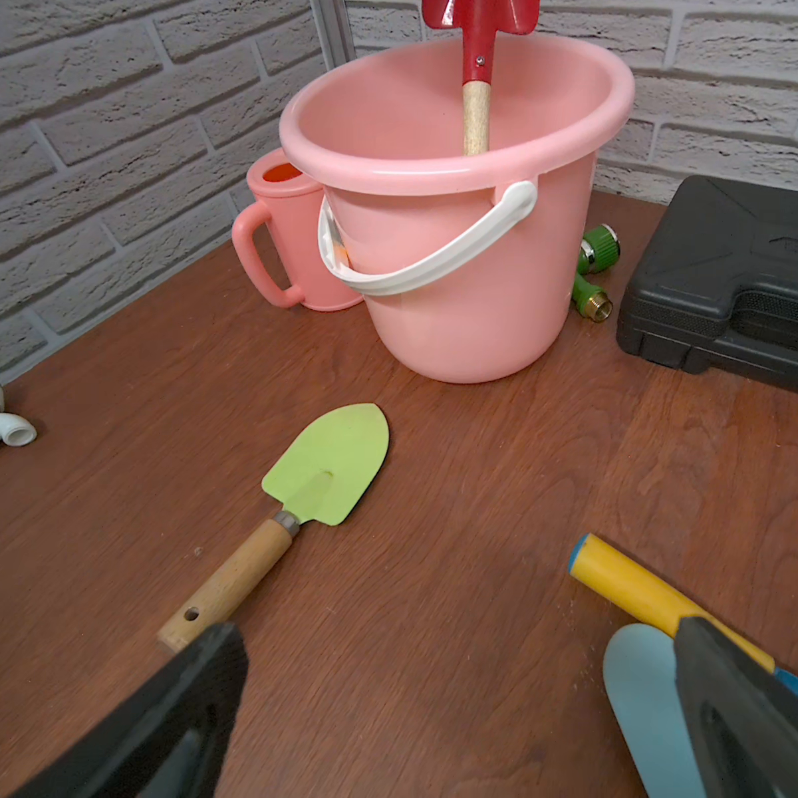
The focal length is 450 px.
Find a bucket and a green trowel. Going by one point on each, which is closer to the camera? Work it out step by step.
Bucket: pixel (449, 234), depth ≈ 25.0 cm
Green trowel: pixel (320, 477), depth ≈ 32.9 cm
Compare the depths: 25.0 < 32.9
Closer to the camera: bucket
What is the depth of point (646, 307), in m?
0.34
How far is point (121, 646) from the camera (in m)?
0.27
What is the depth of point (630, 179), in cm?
54.5
